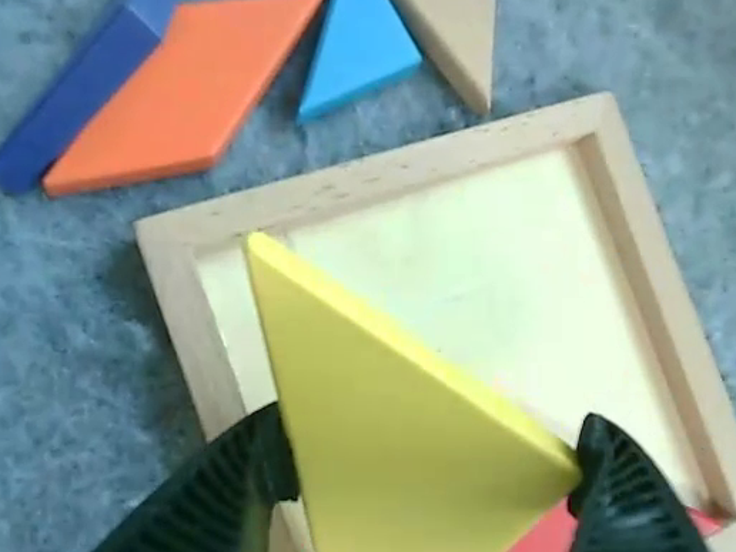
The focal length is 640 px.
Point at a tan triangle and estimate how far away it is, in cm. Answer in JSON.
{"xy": [448, 14], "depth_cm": 15.8}
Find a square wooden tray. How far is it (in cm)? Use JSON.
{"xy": [384, 167], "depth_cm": 14.8}
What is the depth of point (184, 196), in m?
0.15
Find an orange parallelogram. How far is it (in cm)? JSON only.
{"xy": [186, 87], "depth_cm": 13.8}
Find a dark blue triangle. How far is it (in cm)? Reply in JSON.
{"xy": [83, 79], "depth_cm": 11.9}
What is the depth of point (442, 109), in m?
0.17
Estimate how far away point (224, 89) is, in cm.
14.1
